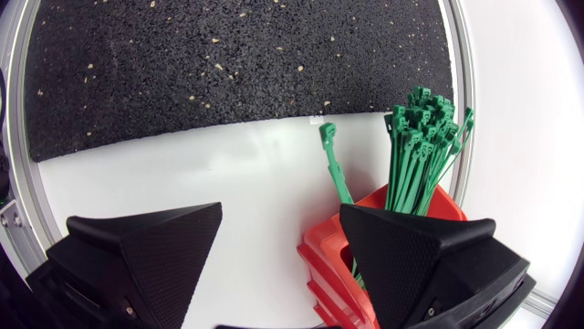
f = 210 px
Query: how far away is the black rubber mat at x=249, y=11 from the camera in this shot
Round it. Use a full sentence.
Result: The black rubber mat at x=249, y=11 is at a depth of 5 inches.
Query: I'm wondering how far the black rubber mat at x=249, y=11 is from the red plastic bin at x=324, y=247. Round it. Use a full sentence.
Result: As the crow flies, the red plastic bin at x=324, y=247 to the black rubber mat at x=249, y=11 is 7 inches.
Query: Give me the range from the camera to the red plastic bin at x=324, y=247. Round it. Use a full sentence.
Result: As far as I can tell, the red plastic bin at x=324, y=247 is 5 inches from the camera.
